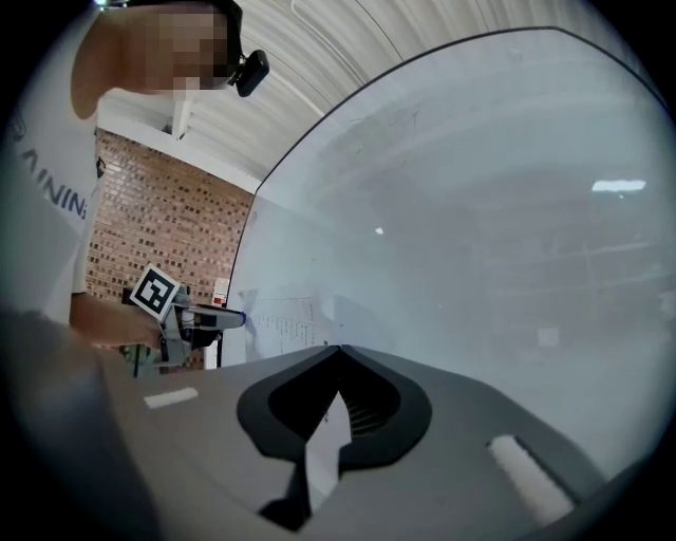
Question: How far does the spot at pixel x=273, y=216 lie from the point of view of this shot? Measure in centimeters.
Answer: About 37.3 centimeters.

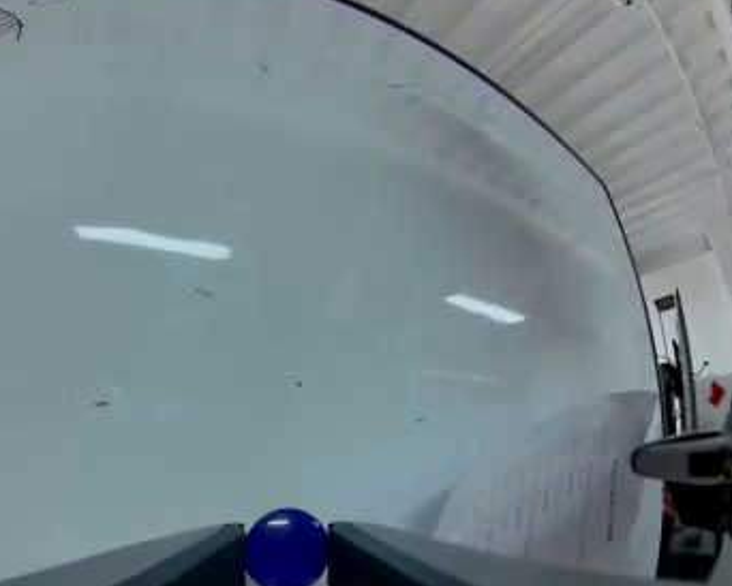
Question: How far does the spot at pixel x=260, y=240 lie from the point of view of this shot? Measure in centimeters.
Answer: About 16.2 centimeters.

